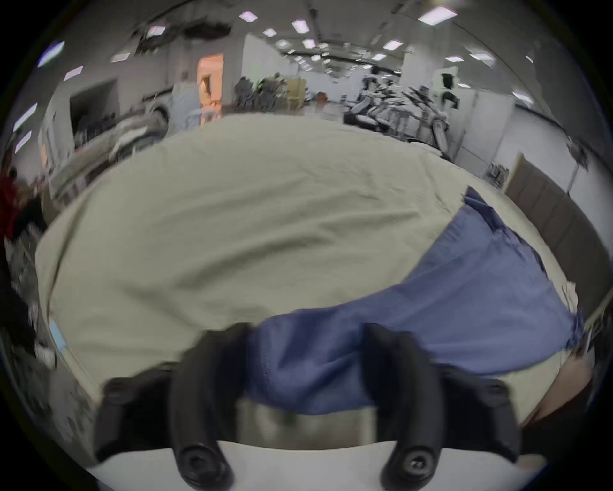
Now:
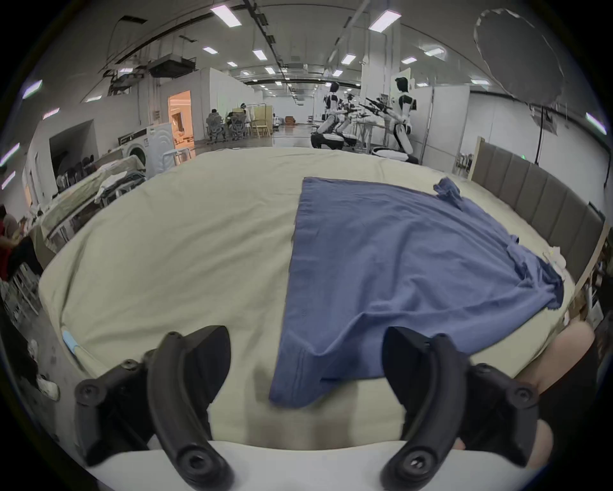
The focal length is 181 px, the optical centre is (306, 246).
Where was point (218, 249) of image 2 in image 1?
[250, 231]
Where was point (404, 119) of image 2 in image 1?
[444, 115]
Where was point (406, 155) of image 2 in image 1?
[440, 152]
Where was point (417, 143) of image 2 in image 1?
[452, 142]
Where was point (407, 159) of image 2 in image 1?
[441, 156]
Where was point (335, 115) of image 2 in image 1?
[371, 98]
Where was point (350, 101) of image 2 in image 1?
[389, 86]
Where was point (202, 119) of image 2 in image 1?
[232, 84]
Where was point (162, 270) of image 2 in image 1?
[170, 252]
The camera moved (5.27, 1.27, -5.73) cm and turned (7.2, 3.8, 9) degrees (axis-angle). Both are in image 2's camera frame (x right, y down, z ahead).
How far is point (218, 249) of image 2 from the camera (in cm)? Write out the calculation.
In image 1: (250, 231)
Lens distortion: too large to triangulate
Depth by eye: about 22.7 cm
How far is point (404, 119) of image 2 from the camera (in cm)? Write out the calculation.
In image 1: (444, 115)
Lens distortion: too large to triangulate
Depth by eye: about 188.6 cm
